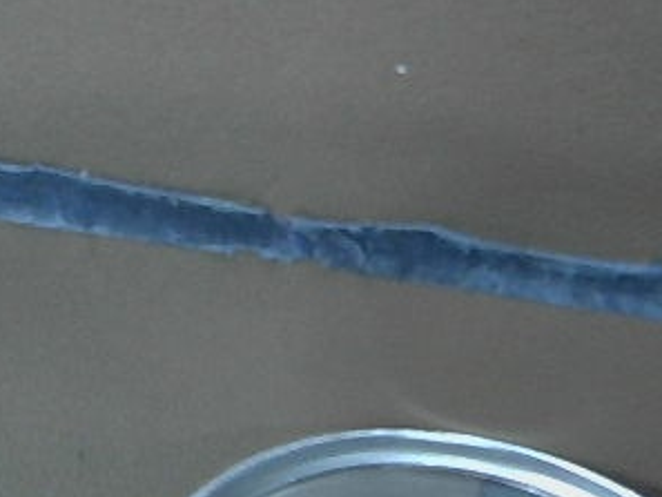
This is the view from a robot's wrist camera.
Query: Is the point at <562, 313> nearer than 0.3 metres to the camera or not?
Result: Yes.
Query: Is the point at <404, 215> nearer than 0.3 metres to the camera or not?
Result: Yes.
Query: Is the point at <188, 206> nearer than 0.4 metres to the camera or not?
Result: Yes.
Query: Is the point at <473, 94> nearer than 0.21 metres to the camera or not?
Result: Yes.
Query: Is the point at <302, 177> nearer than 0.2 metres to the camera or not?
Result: Yes.
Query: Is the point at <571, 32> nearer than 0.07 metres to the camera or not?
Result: No.
